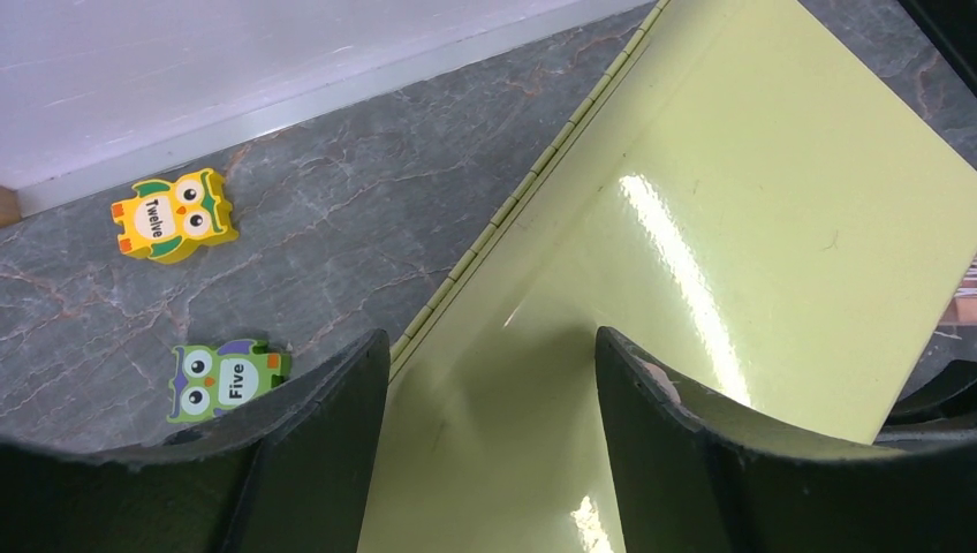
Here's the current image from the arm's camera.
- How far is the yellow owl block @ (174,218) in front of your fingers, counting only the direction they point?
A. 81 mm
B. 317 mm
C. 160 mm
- C.
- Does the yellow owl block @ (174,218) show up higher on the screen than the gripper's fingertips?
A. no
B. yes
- B.
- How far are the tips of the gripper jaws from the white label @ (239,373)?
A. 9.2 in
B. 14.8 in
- A.
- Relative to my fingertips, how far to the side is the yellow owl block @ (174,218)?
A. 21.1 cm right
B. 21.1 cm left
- B.
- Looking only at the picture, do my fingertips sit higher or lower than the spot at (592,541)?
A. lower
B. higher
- B.
